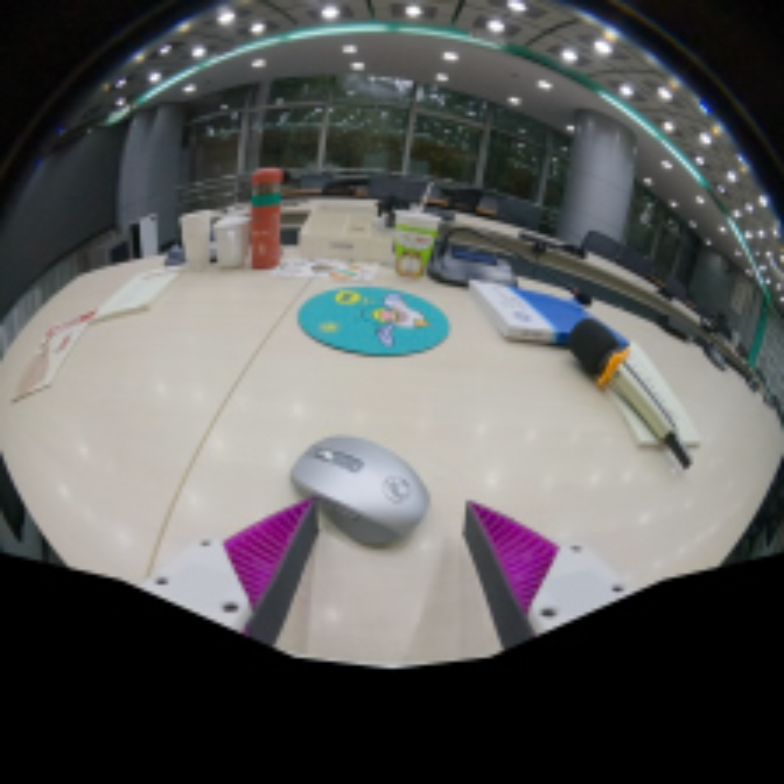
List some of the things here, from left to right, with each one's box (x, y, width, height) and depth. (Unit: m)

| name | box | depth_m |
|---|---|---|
| white cup | [178, 210, 36, 63] | 0.502 |
| white cup | [214, 214, 34, 56] | 0.507 |
| red bottle | [252, 168, 32, 102] | 0.459 |
| white paper | [273, 256, 101, 24] | 0.606 |
| silver computer mouse | [290, 438, 140, 108] | 0.185 |
| teal round mouse pad | [298, 287, 150, 70] | 0.420 |
| green and white cup | [396, 210, 45, 66] | 0.505 |
| blue and white box | [469, 280, 123, 66] | 0.462 |
| black microphone | [567, 318, 123, 151] | 0.353 |

